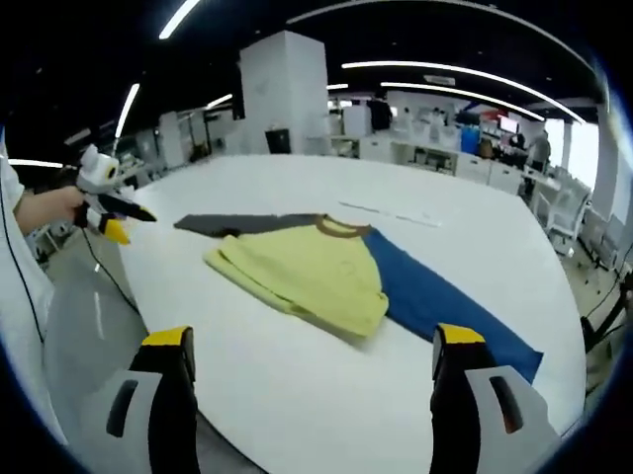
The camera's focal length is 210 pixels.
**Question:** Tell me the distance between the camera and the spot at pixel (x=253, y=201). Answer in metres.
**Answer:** 0.67 metres

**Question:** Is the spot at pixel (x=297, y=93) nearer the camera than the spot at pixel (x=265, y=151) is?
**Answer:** yes

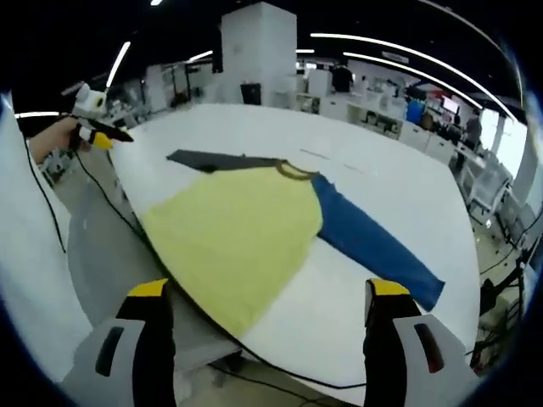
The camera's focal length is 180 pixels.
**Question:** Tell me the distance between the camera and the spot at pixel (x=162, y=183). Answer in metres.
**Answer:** 0.49 metres

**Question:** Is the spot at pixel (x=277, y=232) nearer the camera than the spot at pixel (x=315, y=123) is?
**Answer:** yes

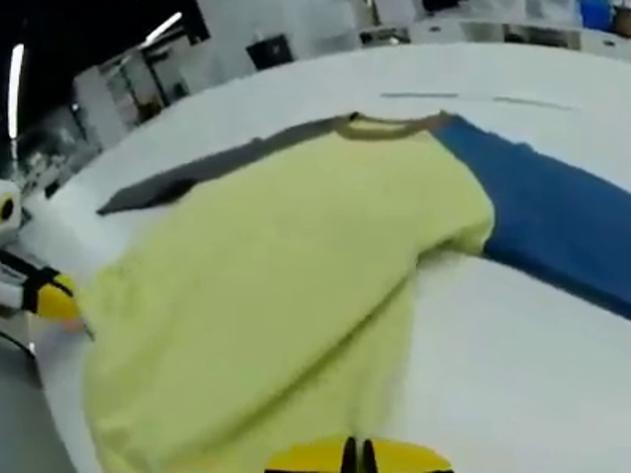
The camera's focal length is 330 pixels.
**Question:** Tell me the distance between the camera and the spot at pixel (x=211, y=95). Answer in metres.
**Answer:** 1.28 metres

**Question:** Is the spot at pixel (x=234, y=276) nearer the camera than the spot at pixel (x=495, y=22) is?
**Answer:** yes

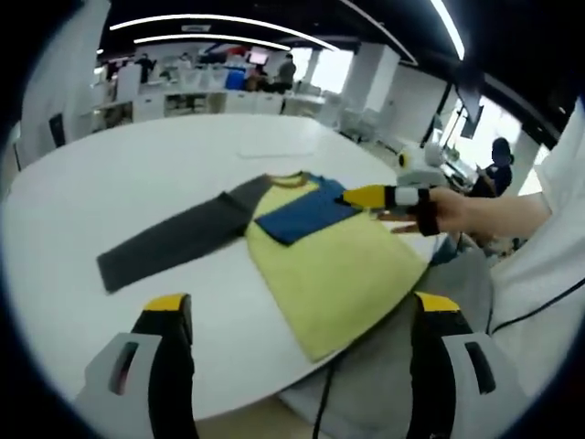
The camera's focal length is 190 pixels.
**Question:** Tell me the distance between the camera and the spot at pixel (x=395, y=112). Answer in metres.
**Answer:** 4.25 metres

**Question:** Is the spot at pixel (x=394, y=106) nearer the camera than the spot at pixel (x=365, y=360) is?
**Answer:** no

